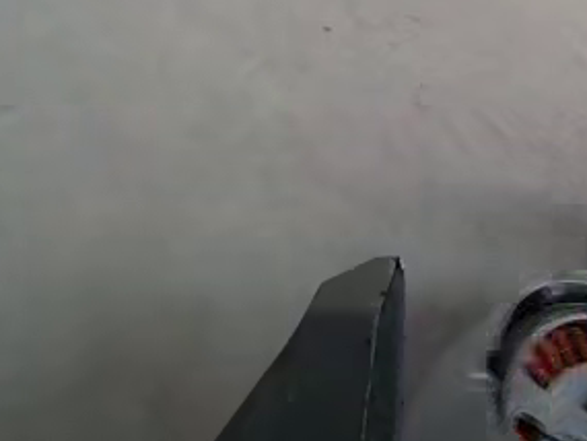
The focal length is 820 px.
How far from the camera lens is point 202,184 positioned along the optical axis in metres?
0.15

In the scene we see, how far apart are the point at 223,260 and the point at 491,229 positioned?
6.3 centimetres

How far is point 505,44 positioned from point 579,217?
68 millimetres

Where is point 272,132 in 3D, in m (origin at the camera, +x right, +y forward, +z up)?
(-0.004, 0.171, 0.018)

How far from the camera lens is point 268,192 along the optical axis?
0.523 feet

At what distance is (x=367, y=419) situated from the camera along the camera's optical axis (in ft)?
0.22

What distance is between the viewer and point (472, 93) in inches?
8.34

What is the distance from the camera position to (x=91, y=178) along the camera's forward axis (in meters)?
0.14

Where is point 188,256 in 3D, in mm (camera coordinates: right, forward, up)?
(-17, 142, -6)

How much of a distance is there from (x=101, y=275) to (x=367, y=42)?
4.13 inches

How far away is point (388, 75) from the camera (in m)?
0.20

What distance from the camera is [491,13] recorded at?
0.25 metres

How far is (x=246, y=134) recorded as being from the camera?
167 mm

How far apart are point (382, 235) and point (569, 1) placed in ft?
0.54

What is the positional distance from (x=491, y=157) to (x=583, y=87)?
0.07 m

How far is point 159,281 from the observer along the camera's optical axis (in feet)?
0.45

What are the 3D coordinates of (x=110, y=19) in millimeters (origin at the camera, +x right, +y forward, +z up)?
(-37, 171, 41)
